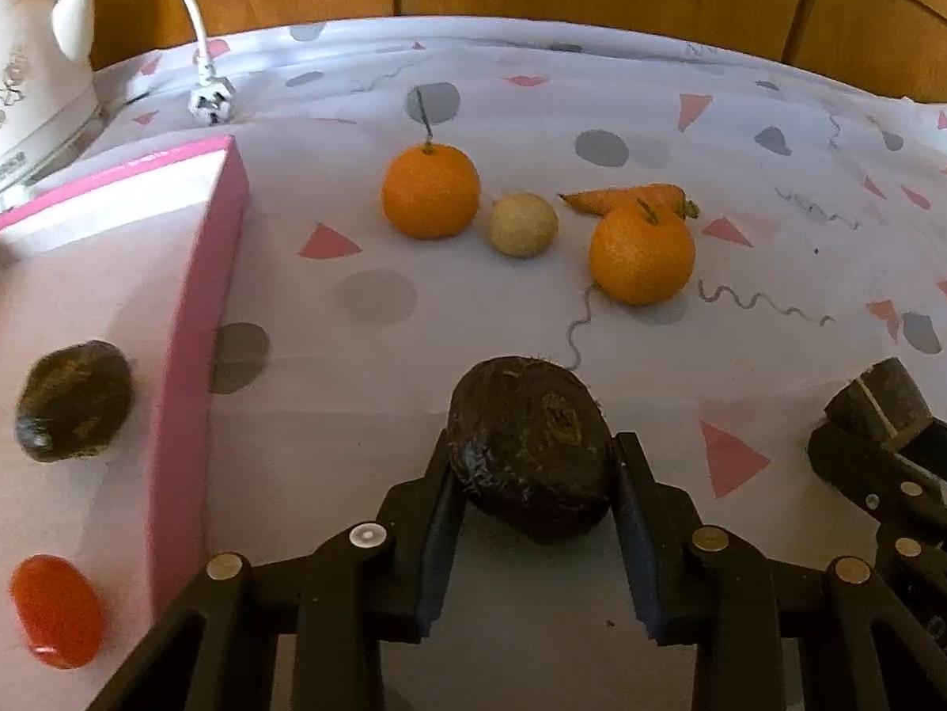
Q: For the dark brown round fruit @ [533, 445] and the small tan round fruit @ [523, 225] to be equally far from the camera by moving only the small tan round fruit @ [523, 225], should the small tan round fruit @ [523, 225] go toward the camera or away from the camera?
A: Toward the camera.
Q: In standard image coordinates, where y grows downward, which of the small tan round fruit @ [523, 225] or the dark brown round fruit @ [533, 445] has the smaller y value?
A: The small tan round fruit.
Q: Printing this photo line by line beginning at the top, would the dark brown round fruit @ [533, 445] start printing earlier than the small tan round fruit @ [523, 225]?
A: No.
